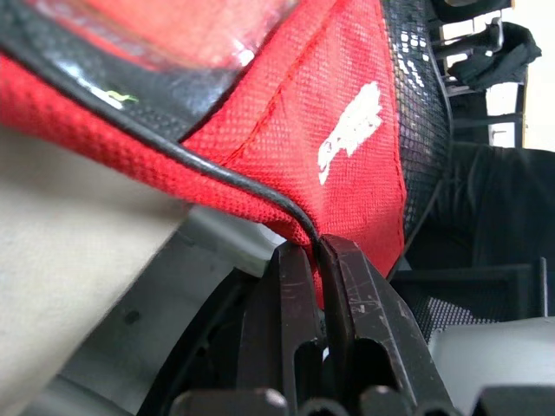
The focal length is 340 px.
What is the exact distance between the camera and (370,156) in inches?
5.71

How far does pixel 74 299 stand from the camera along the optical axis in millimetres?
70

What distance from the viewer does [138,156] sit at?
65 millimetres

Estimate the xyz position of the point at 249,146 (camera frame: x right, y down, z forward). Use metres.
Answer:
(-0.006, -0.013, 0.070)

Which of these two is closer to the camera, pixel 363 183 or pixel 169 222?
pixel 169 222

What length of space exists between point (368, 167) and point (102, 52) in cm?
10.9

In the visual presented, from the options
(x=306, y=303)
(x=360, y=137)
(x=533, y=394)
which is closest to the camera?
(x=533, y=394)

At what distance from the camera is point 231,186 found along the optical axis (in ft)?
0.22

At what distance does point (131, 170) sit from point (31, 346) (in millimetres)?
39

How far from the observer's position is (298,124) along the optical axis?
0.09 m

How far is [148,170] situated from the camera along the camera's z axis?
0.215 ft

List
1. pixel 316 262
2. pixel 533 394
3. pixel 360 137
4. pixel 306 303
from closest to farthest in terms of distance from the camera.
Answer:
pixel 533 394, pixel 306 303, pixel 316 262, pixel 360 137

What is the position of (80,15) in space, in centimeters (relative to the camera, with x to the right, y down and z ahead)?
(-3.7, -3.7, 6.3)

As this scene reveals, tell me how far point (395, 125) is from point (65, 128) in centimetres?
14.3

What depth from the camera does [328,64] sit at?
0.331 ft

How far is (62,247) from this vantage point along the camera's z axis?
6.6 centimetres

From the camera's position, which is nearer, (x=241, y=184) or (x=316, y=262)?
(x=241, y=184)

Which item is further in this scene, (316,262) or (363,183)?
(363,183)

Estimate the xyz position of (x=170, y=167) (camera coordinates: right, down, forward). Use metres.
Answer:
(-0.020, -0.008, 0.065)

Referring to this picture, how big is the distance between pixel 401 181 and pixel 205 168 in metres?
0.14

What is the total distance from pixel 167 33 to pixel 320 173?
59 millimetres

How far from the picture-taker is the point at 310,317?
66mm
